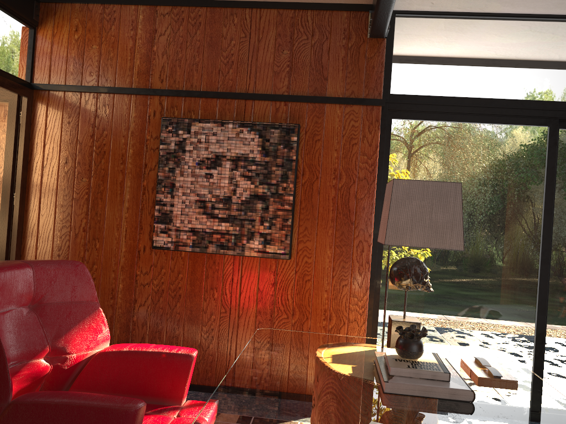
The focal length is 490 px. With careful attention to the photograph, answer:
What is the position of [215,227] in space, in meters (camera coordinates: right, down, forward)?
(-0.44, 0.10, 3.15)

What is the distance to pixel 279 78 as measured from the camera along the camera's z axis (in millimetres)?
3200

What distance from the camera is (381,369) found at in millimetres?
1699

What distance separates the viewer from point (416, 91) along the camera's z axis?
10.5ft

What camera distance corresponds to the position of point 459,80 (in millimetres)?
3165

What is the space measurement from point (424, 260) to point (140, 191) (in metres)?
1.93

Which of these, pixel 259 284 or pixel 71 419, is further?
pixel 259 284

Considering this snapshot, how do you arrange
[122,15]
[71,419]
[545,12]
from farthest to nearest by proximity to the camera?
1. [122,15]
2. [545,12]
3. [71,419]

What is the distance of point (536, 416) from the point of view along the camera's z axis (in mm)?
1463

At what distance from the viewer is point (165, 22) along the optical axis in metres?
3.29

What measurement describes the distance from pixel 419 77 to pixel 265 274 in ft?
5.35

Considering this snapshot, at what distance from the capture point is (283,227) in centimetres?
312

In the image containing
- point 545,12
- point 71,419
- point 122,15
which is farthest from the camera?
point 122,15

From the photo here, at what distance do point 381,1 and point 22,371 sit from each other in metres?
2.39

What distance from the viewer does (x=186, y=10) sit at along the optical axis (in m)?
3.27

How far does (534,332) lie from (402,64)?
190 centimetres

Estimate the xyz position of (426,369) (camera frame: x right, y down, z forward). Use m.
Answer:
(0.48, 0.52, 1.63)

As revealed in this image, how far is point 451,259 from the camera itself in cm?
315

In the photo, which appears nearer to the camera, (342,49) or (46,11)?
(342,49)

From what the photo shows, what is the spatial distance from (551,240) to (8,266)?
3.03 meters

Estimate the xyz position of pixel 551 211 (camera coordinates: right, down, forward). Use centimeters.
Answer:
(169, 0, 309)

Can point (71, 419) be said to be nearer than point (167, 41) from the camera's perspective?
Yes

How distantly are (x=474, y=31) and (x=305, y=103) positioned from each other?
1179mm
